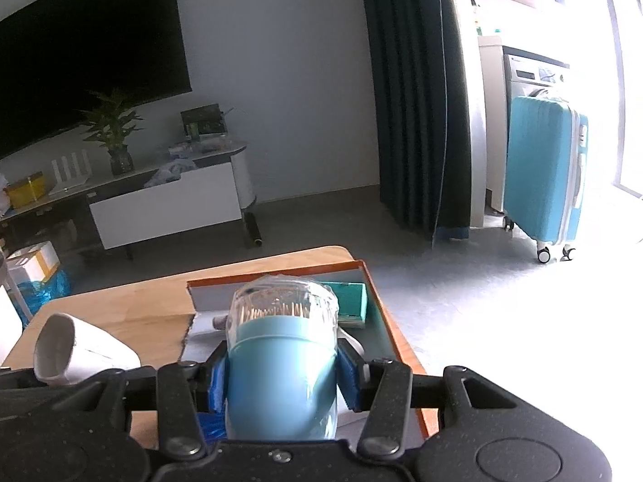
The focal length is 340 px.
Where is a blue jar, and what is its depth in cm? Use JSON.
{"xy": [279, 370], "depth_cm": 10.6}
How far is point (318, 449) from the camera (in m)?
0.06
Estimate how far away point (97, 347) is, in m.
0.17
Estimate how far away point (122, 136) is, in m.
1.28
